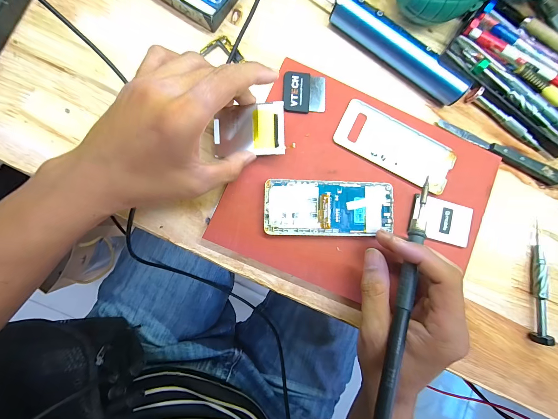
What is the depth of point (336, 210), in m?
0.24
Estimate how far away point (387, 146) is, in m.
0.25
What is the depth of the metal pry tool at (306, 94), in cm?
24.8
